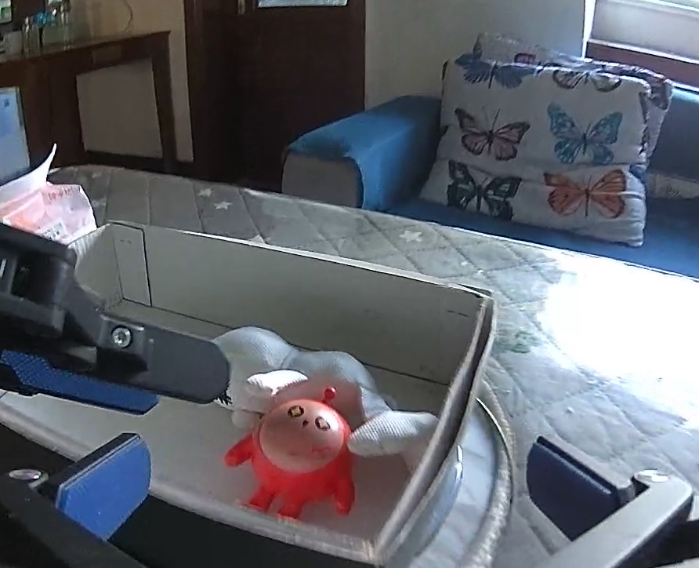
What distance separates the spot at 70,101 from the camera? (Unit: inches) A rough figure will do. Its depth is about 104 inches.
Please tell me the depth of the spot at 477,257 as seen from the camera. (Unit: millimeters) Maybe 513 millimeters.
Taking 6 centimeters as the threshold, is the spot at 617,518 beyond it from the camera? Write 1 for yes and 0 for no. 1
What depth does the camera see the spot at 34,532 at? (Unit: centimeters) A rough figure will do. 7 centimeters or so.
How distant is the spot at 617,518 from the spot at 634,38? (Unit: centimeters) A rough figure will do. 238 centimeters or so.
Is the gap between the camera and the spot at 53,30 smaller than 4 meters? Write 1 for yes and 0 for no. 1
